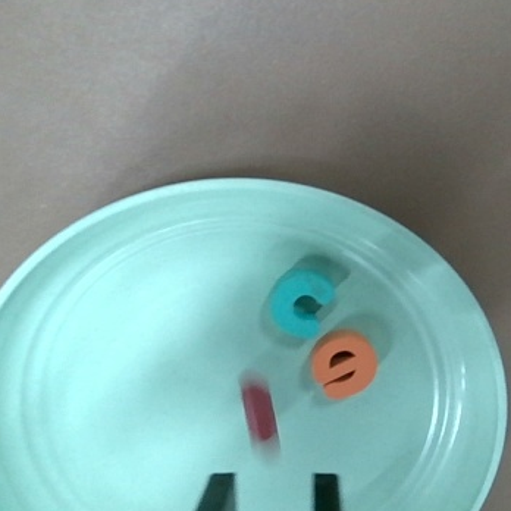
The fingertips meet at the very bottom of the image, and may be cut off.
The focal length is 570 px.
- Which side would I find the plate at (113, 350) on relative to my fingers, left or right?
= left
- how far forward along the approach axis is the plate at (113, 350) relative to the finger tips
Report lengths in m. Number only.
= 0.046
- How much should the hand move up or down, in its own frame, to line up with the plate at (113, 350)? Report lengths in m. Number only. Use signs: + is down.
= -0.037
